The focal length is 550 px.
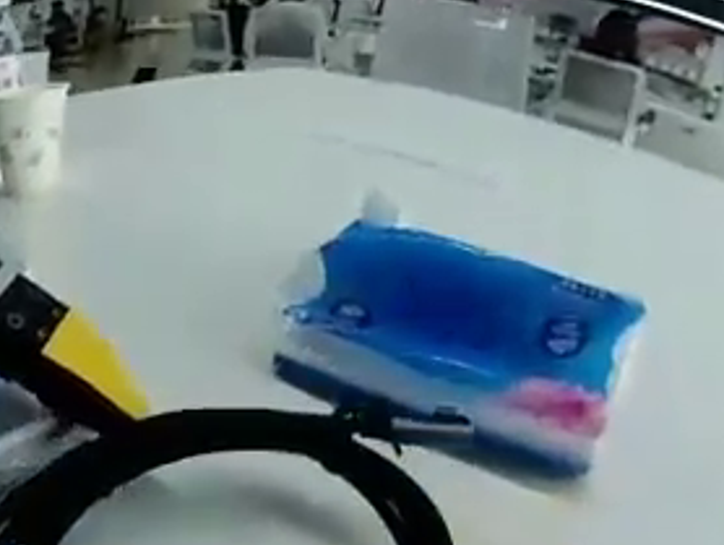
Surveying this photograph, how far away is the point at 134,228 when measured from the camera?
1.154 ft

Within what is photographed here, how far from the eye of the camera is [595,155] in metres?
0.78

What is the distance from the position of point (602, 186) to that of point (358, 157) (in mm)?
290

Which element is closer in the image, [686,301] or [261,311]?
[261,311]

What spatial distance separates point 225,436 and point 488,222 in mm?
312

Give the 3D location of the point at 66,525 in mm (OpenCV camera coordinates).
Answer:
(-91, 70, 134)

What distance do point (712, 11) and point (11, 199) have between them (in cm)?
568.8

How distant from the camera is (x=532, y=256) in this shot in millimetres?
376

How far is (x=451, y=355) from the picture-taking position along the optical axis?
0.665 feet

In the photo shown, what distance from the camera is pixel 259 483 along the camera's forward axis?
0.571 ft

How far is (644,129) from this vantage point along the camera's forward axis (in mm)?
2730

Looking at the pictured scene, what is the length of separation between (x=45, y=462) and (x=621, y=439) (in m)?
0.22

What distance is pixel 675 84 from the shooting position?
174.37 inches

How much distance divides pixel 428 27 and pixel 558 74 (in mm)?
1290

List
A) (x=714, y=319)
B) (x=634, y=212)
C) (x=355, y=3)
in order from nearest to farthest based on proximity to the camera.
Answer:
(x=714, y=319) < (x=634, y=212) < (x=355, y=3)

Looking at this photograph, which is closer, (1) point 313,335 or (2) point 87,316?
(1) point 313,335

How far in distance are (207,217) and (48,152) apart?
16.6 centimetres

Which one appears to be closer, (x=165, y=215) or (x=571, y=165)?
(x=165, y=215)

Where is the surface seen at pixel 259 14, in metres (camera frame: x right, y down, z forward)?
(-0.662, -1.573, 3.073)

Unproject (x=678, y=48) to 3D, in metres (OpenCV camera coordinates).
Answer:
(2.872, -2.253, 4.332)

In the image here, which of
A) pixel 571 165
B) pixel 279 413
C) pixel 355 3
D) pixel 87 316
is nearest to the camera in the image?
pixel 279 413

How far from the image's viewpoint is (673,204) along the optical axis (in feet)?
1.97

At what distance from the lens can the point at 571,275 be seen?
35.5 centimetres
